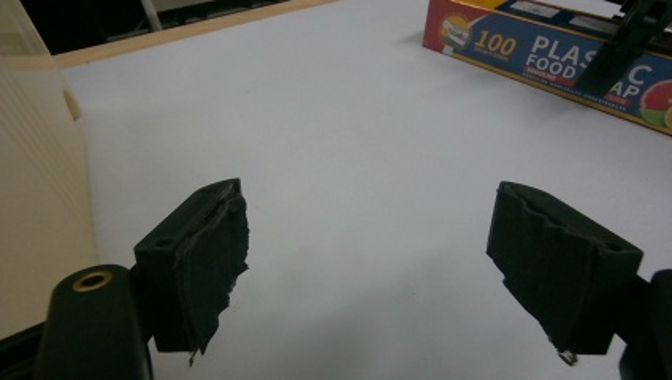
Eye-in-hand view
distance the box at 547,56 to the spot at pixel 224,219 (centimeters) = 31.8
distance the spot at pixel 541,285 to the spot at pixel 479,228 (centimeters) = 13.5
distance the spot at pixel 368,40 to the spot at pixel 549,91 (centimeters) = 19.2
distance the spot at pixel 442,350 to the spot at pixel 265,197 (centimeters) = 13.9
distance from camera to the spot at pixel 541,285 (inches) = 3.1
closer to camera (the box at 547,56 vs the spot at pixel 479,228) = spot at pixel 479,228
